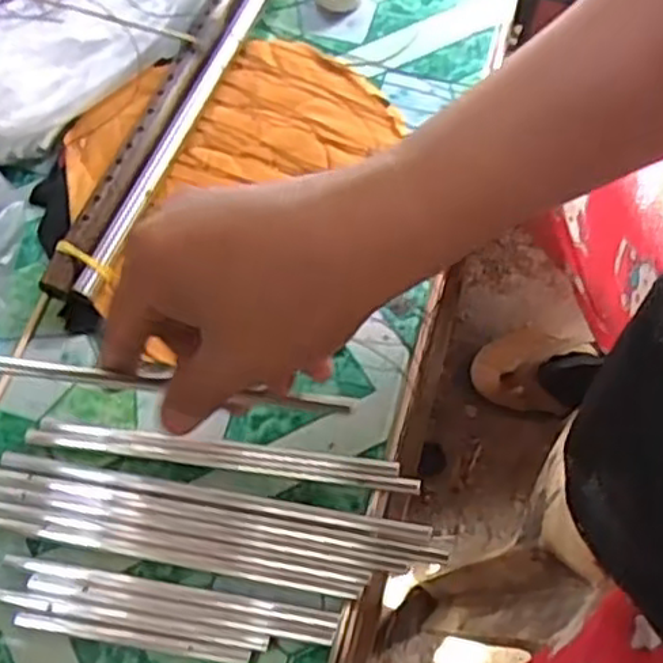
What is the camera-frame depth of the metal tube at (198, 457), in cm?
35.4
